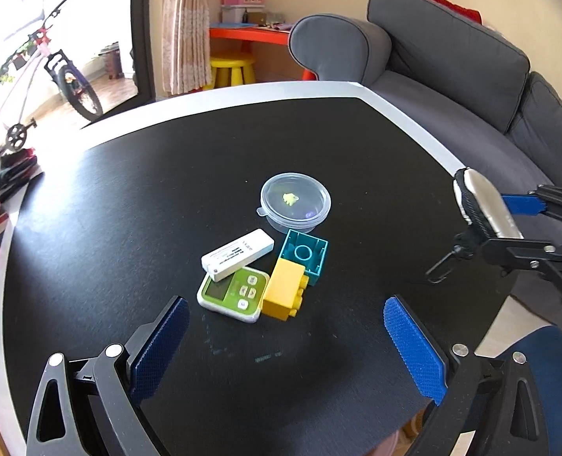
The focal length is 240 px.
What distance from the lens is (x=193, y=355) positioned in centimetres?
14.1

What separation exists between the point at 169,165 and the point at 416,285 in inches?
11.30

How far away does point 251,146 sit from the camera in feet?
0.922

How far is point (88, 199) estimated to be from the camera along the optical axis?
0.688ft

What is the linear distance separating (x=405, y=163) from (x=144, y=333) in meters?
0.353

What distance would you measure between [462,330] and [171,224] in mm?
287

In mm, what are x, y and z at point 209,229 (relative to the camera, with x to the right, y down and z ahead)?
(-62, 1, 204)

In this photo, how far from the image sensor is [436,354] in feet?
0.204

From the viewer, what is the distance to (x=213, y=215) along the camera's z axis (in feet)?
0.701

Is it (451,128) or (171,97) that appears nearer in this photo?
(451,128)

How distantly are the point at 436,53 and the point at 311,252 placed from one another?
1066 mm

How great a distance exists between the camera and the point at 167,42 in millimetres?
843

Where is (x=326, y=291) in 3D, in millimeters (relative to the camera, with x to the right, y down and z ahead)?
(35, 49, 180)

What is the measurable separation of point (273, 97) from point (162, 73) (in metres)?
1.098

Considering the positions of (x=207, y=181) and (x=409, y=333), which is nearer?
(x=409, y=333)

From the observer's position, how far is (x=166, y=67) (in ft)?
3.146

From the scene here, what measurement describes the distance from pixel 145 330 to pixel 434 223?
28.6cm

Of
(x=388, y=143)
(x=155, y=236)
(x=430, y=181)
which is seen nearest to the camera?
(x=155, y=236)

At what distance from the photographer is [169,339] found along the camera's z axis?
0.086m

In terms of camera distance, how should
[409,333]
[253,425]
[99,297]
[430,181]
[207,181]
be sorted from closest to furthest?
[409,333] → [253,425] → [99,297] → [207,181] → [430,181]

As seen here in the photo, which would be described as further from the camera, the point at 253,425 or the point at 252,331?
the point at 252,331

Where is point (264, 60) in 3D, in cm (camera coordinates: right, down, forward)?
(-11.0, -107.6, 127.6)

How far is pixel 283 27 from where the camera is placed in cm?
89.9
